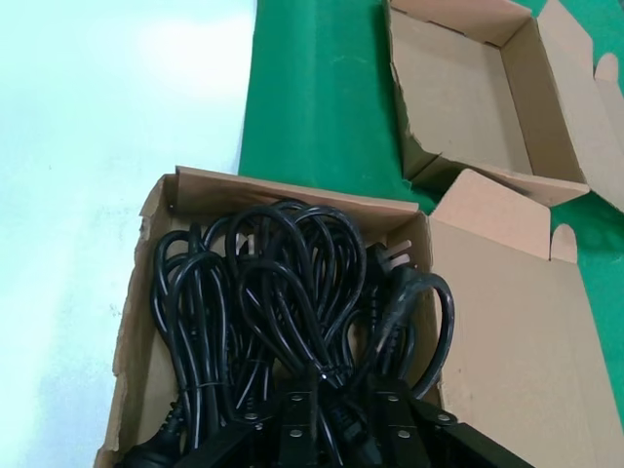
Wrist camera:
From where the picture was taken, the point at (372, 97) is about 15.2 inches away.
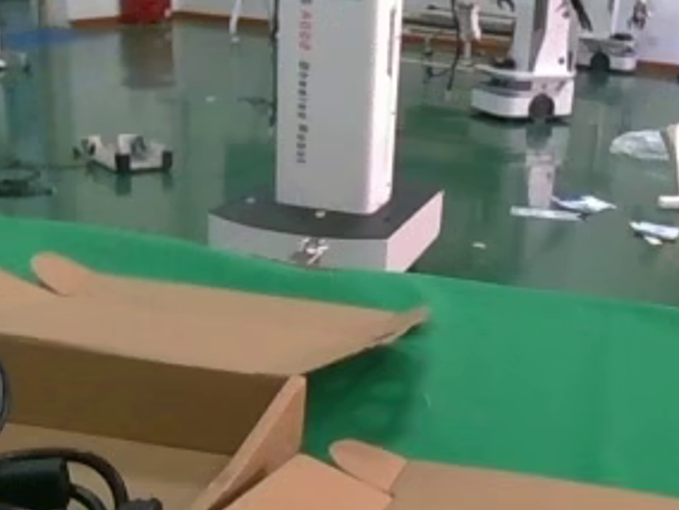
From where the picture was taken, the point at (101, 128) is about 188.4 inches away.
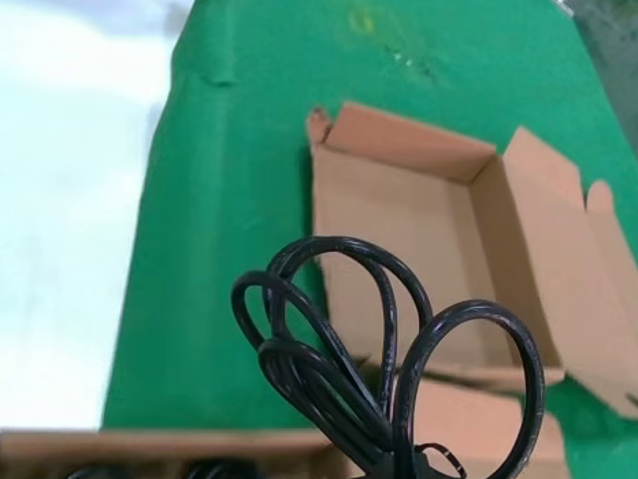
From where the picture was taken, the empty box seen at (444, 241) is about 20.4 inches away.
